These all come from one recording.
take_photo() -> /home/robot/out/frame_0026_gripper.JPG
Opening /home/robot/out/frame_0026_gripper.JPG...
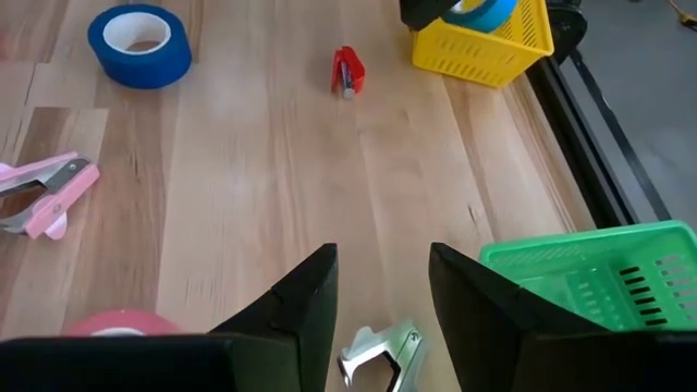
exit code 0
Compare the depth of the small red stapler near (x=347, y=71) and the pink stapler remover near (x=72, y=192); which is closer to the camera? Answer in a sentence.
Of the small red stapler near (x=347, y=71) and the pink stapler remover near (x=72, y=192), the one in front from the camera's view is the pink stapler remover.
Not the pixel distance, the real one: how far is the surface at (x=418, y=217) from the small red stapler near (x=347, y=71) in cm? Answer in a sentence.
The direct distance between the surface at (x=418, y=217) and the small red stapler near (x=347, y=71) works out to 13.2 cm.
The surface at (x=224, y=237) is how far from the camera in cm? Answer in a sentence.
The surface at (x=224, y=237) has a depth from the camera of 22.1 cm.
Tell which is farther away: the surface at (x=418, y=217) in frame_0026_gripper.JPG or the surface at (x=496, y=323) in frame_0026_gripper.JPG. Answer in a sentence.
Checking the surface at (x=418, y=217) in frame_0026_gripper.JPG against the surface at (x=496, y=323) in frame_0026_gripper.JPG, the farther from the camera turns out to be the surface at (x=418, y=217) in frame_0026_gripper.JPG.
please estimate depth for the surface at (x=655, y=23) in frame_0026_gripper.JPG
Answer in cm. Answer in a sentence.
In camera coordinates, the surface at (x=655, y=23) in frame_0026_gripper.JPG has a depth of 216.7 cm.
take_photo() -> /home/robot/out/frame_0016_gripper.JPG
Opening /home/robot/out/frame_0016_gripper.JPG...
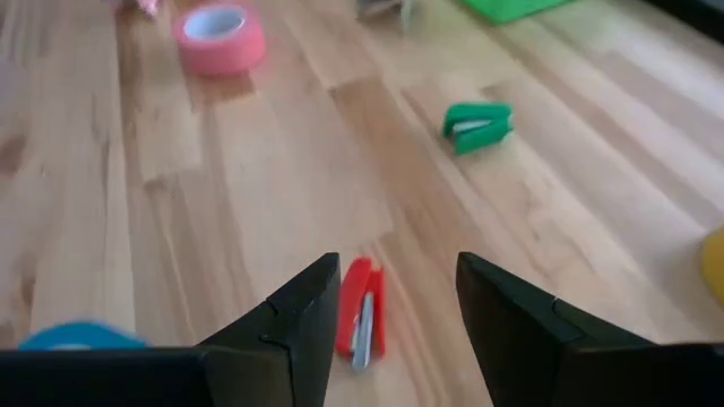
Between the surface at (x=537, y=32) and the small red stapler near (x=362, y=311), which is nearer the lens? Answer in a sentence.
Between the small red stapler near (x=362, y=311) and the surface at (x=537, y=32), the lens is nearest to the small red stapler near (x=362, y=311).
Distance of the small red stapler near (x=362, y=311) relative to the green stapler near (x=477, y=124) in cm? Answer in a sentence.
The direct distance between the green stapler near (x=477, y=124) and the small red stapler near (x=362, y=311) works out to 12.1 cm.
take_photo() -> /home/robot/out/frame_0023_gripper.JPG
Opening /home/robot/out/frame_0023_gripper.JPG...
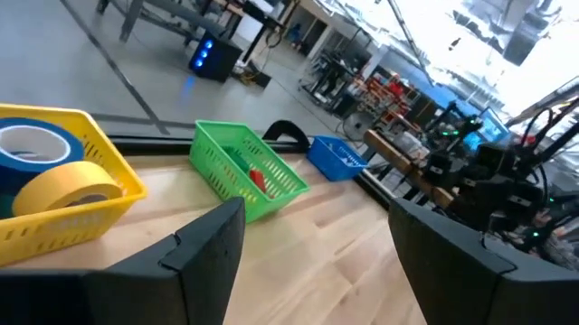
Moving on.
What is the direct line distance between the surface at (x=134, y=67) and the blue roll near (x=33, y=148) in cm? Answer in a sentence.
From the surface at (x=134, y=67) to the blue roll near (x=33, y=148) it is 252.4 cm.
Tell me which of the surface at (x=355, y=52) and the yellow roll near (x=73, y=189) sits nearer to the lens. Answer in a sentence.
Weighing the surface at (x=355, y=52) against the yellow roll near (x=73, y=189) for camera distance, the nearer is the yellow roll near (x=73, y=189).
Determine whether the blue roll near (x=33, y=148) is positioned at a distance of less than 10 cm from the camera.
No.
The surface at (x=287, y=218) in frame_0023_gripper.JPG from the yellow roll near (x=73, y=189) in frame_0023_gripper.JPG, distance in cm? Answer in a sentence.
A string stretched from the surface at (x=287, y=218) in frame_0023_gripper.JPG to the yellow roll near (x=73, y=189) in frame_0023_gripper.JPG would measure 26.9 cm.
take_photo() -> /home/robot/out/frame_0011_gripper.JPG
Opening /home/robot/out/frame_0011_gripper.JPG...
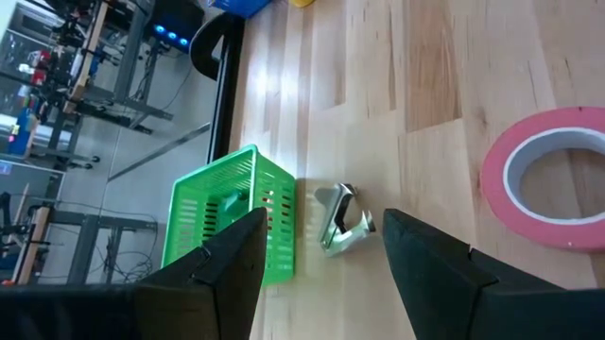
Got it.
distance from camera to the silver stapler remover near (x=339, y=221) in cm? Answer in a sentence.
From the look of it, the silver stapler remover near (x=339, y=221) is 21.8 cm from the camera.
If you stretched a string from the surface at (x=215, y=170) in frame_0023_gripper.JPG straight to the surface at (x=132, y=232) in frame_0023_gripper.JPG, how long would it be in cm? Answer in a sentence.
Taking depth into account, the surface at (x=215, y=170) in frame_0023_gripper.JPG and the surface at (x=132, y=232) in frame_0023_gripper.JPG are 13.9 cm apart.
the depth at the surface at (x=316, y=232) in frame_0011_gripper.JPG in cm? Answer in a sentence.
The surface at (x=316, y=232) in frame_0011_gripper.JPG sits 25.3 cm from the camera.
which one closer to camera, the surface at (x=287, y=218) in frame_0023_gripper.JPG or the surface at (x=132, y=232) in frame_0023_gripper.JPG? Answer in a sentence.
Of the surface at (x=287, y=218) in frame_0023_gripper.JPG and the surface at (x=132, y=232) in frame_0023_gripper.JPG, the one in front from the camera's view is the surface at (x=132, y=232) in frame_0023_gripper.JPG.
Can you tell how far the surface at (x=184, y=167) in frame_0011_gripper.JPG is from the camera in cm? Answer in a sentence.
The distance from the camera to the surface at (x=184, y=167) in frame_0011_gripper.JPG is 269.3 cm.
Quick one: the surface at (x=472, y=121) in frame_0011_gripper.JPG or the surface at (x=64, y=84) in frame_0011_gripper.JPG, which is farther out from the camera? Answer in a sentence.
Between the surface at (x=64, y=84) in frame_0011_gripper.JPG and the surface at (x=472, y=121) in frame_0011_gripper.JPG, the one lying at greater depth is the surface at (x=64, y=84) in frame_0011_gripper.JPG.
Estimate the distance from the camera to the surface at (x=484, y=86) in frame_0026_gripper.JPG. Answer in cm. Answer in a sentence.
Along the camera's viewing axis, the surface at (x=484, y=86) in frame_0026_gripper.JPG is 33.1 cm out.
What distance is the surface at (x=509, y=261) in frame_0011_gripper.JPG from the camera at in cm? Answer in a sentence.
Relative to the camera, the surface at (x=509, y=261) in frame_0011_gripper.JPG sits at a depth of 15.4 cm.
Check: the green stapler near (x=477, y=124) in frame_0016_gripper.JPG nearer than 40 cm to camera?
Yes.
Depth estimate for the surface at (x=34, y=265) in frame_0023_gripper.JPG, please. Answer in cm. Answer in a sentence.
The picture puts the surface at (x=34, y=265) in frame_0023_gripper.JPG at a depth of 19.7 cm.
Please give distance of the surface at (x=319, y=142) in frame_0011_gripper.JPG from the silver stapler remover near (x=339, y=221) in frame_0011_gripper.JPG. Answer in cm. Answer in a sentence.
In the real scene, the surface at (x=319, y=142) in frame_0011_gripper.JPG and the silver stapler remover near (x=339, y=221) in frame_0011_gripper.JPG are separated by 8.7 cm, point to point.
